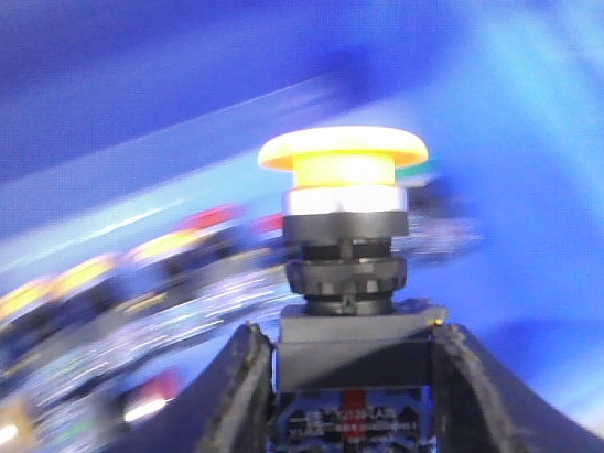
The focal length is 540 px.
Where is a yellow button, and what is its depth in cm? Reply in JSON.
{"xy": [326, 157], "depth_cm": 11.5}
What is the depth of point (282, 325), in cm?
11.2
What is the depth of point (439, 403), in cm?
10.7
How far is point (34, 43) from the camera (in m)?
0.32
